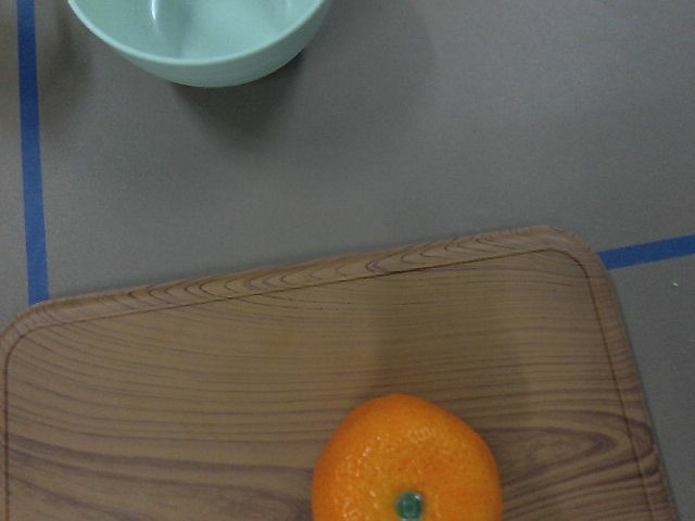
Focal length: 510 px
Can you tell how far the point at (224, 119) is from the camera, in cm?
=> 27.7 cm.
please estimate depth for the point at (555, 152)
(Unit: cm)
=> 27.0 cm.
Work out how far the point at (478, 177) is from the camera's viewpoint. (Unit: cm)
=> 26.7 cm.
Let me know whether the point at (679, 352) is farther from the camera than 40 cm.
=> No.
